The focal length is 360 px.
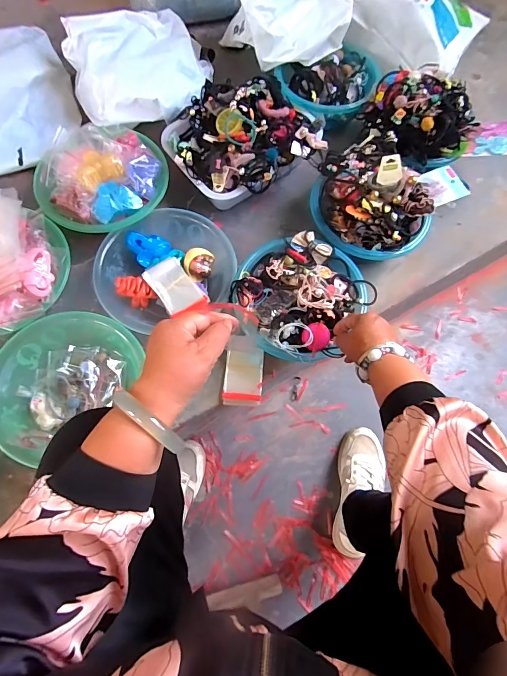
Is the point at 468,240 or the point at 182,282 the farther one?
the point at 468,240

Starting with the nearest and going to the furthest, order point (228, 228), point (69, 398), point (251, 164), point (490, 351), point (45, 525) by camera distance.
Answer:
point (45, 525) → point (69, 398) → point (251, 164) → point (228, 228) → point (490, 351)

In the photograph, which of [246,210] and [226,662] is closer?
[226,662]

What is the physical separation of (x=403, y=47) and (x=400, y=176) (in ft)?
1.346

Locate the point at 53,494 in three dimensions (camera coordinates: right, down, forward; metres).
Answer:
(-0.148, 0.116, 0.268)

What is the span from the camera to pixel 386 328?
466mm

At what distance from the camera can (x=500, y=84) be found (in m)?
0.941

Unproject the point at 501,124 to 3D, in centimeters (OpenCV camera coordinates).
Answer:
(50.3, -43.2, 73.5)

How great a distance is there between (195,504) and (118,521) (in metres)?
0.522

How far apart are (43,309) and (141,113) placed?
0.432 meters

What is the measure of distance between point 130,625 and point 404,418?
0.334m

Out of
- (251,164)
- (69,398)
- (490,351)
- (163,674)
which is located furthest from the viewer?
(490,351)

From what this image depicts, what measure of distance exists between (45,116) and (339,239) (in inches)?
27.01

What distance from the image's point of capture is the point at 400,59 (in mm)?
814

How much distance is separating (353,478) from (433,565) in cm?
43.6

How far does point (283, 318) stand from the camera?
1.872 ft

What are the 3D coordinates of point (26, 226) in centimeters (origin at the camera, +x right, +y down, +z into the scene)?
(-37.9, -18.6, 60.4)

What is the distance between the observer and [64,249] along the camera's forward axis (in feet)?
2.043

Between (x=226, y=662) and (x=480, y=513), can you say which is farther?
(x=480, y=513)

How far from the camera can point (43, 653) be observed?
0.248 meters

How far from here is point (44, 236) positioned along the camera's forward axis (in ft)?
2.121

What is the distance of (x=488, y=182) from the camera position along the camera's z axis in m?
0.821

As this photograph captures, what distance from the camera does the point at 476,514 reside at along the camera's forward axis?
26.8cm
